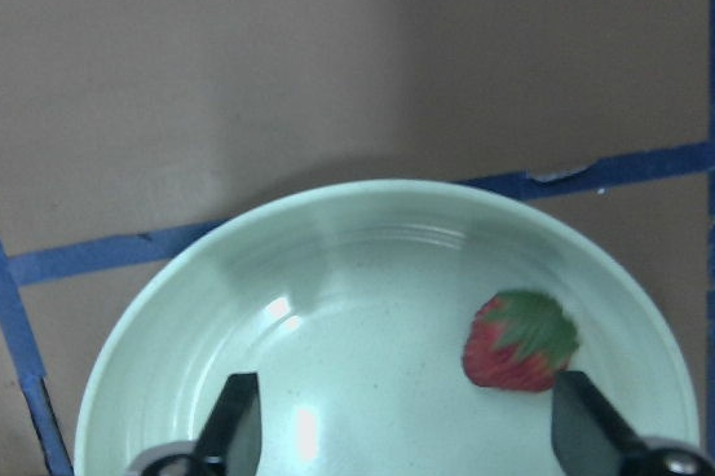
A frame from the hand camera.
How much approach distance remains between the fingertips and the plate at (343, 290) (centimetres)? Something like 3.7 cm.
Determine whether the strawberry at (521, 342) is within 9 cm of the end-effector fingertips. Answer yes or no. Yes.
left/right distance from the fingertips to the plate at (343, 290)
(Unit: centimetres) About 1.9 cm to the left, I think.
